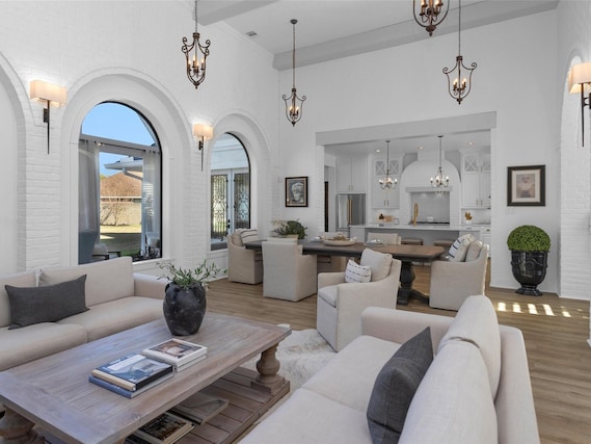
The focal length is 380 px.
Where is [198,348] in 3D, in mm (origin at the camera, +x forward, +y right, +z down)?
(2055, -529, 694)

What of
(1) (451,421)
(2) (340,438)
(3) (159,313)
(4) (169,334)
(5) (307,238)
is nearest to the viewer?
(1) (451,421)

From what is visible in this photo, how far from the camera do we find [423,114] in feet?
20.9

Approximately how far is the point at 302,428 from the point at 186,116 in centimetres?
510

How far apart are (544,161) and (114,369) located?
6.02m

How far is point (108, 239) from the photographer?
5038 millimetres

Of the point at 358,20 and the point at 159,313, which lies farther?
the point at 358,20

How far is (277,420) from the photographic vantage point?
1433 millimetres

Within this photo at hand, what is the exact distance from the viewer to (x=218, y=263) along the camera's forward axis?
21.6ft

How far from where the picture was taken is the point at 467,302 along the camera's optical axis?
189cm

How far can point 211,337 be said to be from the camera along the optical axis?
2358 mm

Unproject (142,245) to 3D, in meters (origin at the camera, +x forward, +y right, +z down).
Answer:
(5.54, -2.26, 0.35)

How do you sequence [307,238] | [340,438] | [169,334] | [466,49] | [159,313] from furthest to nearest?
[307,238]
[466,49]
[159,313]
[169,334]
[340,438]

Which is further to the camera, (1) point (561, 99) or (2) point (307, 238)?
(2) point (307, 238)

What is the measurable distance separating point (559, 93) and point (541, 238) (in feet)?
6.66

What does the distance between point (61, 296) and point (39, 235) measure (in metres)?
1.39

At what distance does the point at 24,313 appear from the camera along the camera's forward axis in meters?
2.63

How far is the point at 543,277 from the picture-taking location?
17.3 feet

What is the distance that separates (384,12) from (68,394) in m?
6.38

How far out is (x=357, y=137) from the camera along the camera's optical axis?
691 cm

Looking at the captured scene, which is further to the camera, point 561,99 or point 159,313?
point 561,99

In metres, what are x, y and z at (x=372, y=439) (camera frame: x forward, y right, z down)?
(1.28, 0.26, 0.74)

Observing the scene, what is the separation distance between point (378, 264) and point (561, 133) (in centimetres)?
361
